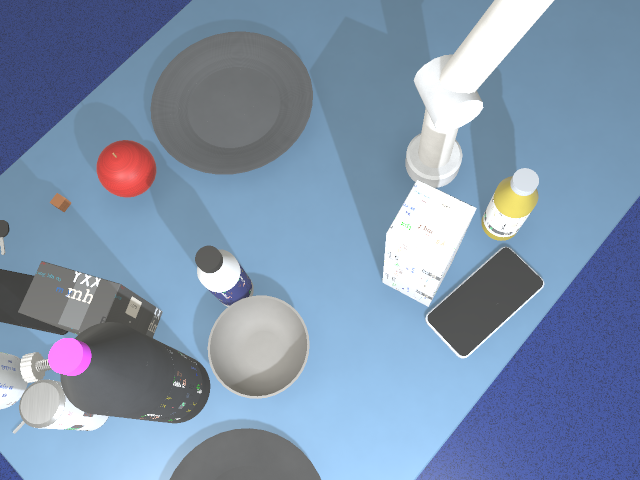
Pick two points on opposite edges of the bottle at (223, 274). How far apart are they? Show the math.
Real size ≈ 4.8 cm
Opposite edges: (208, 289), (237, 261)
Apparent size = sqrt((237 - 208)^2 + (289 - 261)^2) = 40 px
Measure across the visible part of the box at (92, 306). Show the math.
Real size ≈ 17.5 cm
Opposite edges: (29, 288), (156, 326)
Apparent size = sqrt((156 - 29)^2 + (326 - 288)^2) = 133 px
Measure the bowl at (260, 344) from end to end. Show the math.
Real size ≈ 13.2 cm
Opposite edges: (221, 383), (295, 310)
Apparent size = sqrt((295 - 221)^2 + (383 - 310)^2) = 104 px
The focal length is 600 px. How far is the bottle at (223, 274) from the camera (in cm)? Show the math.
Depth = focal length * real size / apparent size = 600 * 4.8 / 40 = 72.0 cm
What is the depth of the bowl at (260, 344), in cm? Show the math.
Depth = focal length * real size / apparent size = 600 * 13.2 / 104 = 76.2 cm
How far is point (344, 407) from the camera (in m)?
0.768
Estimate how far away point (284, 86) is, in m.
0.923
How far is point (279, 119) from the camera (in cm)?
90.8
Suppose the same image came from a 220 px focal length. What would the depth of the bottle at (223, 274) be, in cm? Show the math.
Depth = focal length * real size / apparent size = 220 * 4.8 / 40 = 26.4 cm
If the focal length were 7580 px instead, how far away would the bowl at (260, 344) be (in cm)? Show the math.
Depth = focal length * real size / apparent size = 7580 * 13.2 / 104 = 962.1 cm
